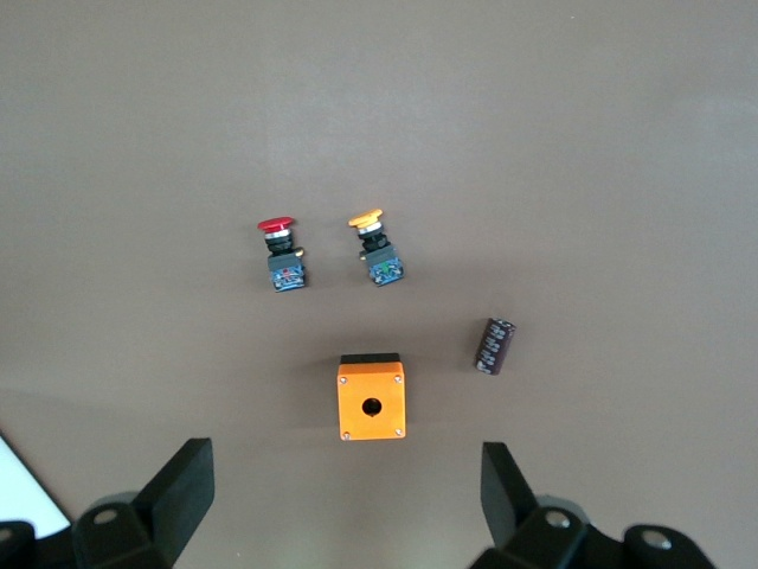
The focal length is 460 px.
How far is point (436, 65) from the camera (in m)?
0.488
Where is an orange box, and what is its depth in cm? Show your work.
Location: (370, 378)
Endpoints: (369, 355), (373, 439)
Size in pixels = sqrt((373 - 369)^2 + (439 - 355)^2) = 84 px
Physical size ≈ 9.4 cm
Depth = focal length * physical size / size in pixels = 460 * 9.4 / 84 = 51.5 cm
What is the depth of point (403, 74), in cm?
48.9
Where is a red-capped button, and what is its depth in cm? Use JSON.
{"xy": [277, 224], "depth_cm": 48.9}
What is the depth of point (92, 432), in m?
0.564
